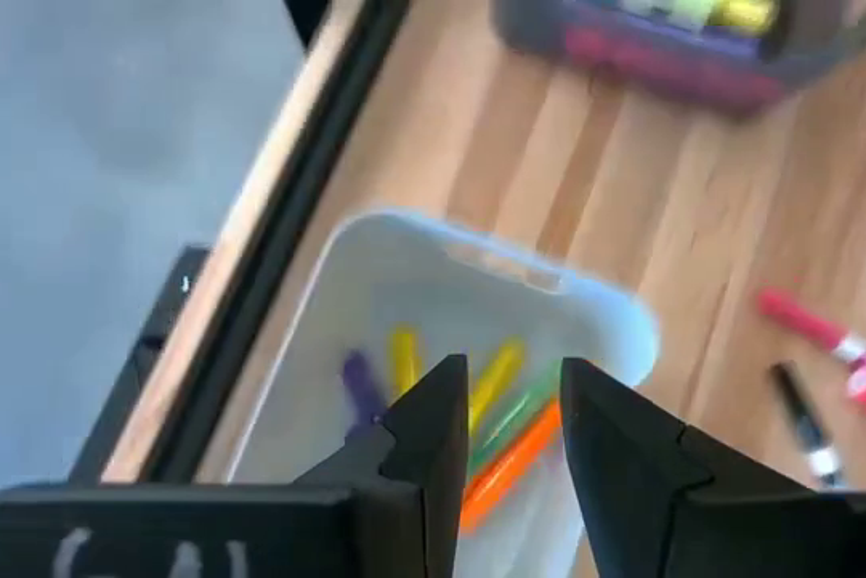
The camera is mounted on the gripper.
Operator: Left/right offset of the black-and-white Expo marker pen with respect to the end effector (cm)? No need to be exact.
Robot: 17 centimetres right.
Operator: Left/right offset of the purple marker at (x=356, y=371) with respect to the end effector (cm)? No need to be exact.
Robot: 7 centimetres left.
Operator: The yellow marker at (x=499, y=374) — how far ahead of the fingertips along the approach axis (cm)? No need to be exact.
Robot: Approx. 14 centimetres.
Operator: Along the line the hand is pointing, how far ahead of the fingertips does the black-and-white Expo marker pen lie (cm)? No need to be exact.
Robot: Approx. 13 centimetres.
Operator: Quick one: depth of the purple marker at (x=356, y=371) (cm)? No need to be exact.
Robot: Approx. 26 centimetres.
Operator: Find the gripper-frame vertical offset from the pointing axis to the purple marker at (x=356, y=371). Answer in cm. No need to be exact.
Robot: 7 centimetres down.
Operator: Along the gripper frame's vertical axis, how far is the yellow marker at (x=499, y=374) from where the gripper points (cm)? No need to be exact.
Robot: 7 centimetres down.
